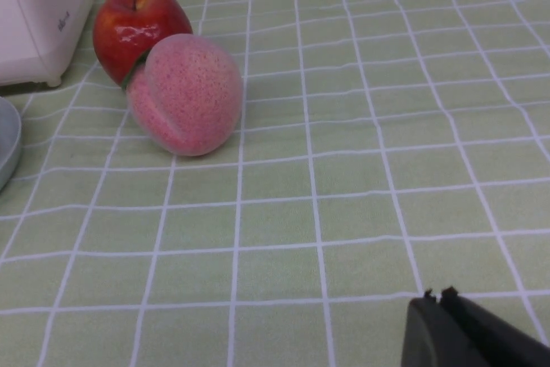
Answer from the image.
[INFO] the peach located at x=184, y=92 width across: 7 cm
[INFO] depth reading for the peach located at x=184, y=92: 33 cm
